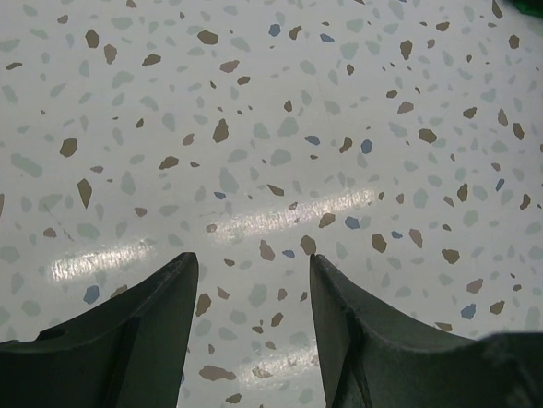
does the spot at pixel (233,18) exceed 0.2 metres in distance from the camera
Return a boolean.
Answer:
True
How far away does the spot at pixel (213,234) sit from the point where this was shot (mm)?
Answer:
About 333 millimetres.
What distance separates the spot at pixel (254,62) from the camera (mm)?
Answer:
About 369 millimetres.
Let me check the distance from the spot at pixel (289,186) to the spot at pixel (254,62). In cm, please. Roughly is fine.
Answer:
About 14 centimetres.
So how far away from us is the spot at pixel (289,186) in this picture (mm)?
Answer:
About 351 millimetres.
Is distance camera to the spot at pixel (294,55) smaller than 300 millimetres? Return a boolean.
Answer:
False
